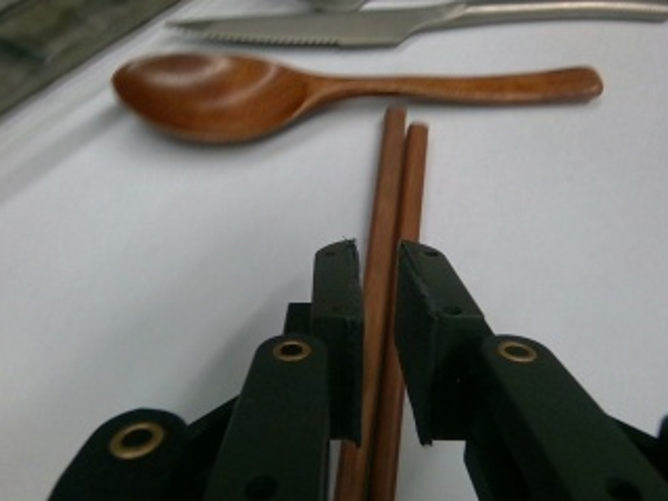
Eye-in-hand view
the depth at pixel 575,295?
That's 14.0cm.
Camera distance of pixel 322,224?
It's about 14.9cm away.
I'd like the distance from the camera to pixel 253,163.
Roughly 16.0cm.
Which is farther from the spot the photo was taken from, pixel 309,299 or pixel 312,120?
pixel 312,120
